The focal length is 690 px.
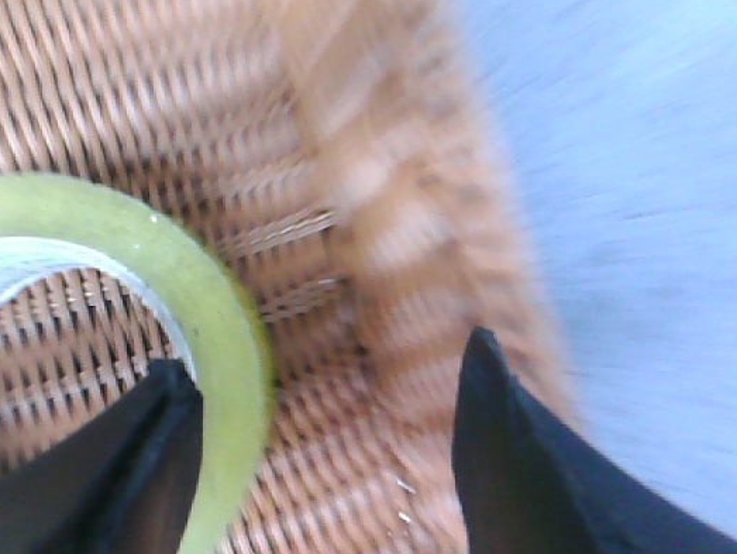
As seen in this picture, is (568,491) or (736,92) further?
(736,92)

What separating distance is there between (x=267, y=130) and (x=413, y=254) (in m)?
0.073

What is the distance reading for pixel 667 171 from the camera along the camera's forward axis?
25.1cm

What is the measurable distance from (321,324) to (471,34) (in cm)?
12.1

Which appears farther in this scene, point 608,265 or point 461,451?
point 608,265

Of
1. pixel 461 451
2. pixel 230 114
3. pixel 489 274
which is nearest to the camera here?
pixel 461 451

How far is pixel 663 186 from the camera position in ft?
0.822

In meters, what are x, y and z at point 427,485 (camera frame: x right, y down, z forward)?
(0.018, 0.062, 0.211)

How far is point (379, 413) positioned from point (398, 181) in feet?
0.246

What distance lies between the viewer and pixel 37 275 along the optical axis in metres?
0.206

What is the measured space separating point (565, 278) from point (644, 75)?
0.263 feet

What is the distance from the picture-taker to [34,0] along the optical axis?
0.732ft

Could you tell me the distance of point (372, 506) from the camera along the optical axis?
0.717 ft

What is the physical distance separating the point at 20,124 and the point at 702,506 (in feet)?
0.849

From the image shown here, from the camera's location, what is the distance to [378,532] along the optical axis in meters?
0.218

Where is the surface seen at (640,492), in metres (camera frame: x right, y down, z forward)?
(0.031, 0.025, 0.082)

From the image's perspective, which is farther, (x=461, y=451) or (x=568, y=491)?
(x=461, y=451)

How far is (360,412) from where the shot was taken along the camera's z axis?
0.218m

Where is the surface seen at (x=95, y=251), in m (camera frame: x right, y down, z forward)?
(-0.071, -0.007, 0.176)

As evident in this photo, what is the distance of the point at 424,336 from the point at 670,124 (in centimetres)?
13.1

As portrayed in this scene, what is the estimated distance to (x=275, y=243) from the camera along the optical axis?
223mm

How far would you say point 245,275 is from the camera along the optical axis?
0.221 metres

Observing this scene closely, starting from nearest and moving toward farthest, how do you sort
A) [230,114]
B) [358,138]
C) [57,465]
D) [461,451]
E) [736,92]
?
[57,465], [461,451], [358,138], [230,114], [736,92]
